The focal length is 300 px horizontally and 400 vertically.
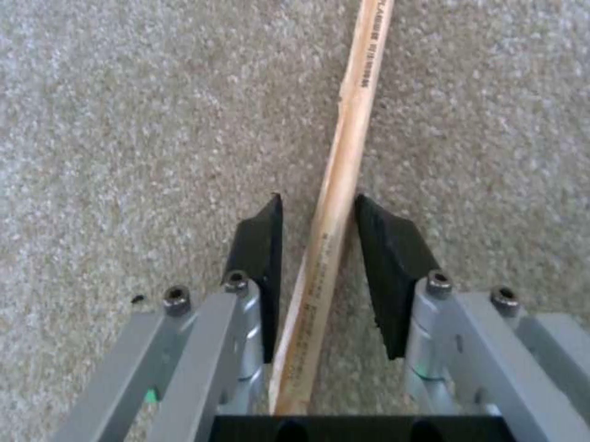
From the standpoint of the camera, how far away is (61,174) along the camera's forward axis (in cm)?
15.9

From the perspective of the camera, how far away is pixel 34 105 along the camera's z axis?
0.172 m

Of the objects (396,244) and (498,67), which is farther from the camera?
(498,67)

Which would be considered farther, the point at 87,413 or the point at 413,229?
the point at 413,229

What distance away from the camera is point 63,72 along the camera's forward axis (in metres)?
0.172

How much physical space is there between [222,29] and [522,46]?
13.9cm

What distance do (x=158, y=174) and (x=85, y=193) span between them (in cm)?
4.3

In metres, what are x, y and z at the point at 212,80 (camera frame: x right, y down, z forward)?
(-0.042, -0.053, 0.151)

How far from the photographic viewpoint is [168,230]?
0.464ft

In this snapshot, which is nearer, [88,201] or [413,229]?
[413,229]

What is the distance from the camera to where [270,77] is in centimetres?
14.5

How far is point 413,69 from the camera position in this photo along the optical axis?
0.437 feet

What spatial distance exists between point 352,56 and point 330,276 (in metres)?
0.069

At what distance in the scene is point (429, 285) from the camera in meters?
0.079

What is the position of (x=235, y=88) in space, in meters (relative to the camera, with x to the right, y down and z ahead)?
(-0.030, -0.049, 0.148)

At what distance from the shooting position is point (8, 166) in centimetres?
16.8

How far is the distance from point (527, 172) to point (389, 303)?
7.5 centimetres

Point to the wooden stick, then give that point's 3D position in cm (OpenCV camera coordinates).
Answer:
(337, 185), at (1.6, -1.0, 11.5)
